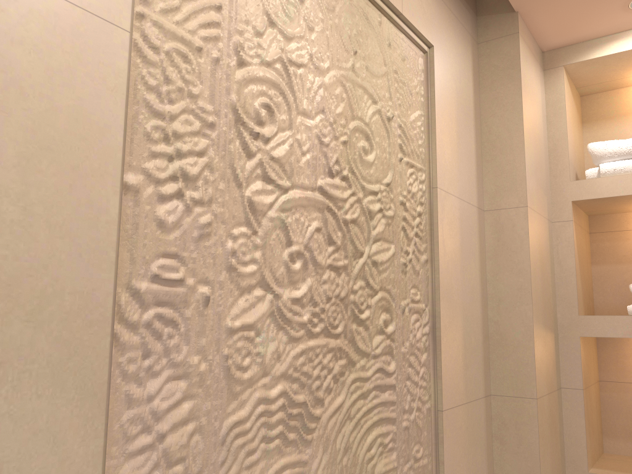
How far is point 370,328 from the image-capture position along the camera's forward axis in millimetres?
1288

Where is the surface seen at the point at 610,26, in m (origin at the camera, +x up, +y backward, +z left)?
(0.80, -2.08, -1.12)

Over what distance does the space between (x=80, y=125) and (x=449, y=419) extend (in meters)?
1.28

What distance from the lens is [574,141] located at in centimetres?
231

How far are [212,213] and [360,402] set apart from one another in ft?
1.95

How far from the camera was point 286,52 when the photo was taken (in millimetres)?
1101

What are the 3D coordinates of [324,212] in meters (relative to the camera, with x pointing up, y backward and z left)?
(0.05, -1.17, -0.02)

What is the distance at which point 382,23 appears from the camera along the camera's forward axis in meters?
1.46

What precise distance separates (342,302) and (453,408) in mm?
625

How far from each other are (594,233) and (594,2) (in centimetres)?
98

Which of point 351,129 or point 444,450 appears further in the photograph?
point 444,450

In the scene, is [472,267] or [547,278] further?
[547,278]

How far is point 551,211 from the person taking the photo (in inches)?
86.0

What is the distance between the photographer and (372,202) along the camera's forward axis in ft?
4.41

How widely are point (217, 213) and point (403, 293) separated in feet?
2.27

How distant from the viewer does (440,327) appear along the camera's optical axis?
1561 mm

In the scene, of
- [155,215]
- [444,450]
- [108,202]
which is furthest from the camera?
[444,450]

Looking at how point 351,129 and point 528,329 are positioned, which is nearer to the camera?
point 351,129

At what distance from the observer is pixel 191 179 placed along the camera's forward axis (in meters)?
0.86

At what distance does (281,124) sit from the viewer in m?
1.07

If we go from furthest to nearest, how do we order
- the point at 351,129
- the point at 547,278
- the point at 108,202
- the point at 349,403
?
the point at 547,278
the point at 351,129
the point at 349,403
the point at 108,202

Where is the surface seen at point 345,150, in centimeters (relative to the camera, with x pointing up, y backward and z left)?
(20, -126, -7)

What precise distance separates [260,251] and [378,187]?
0.48 m
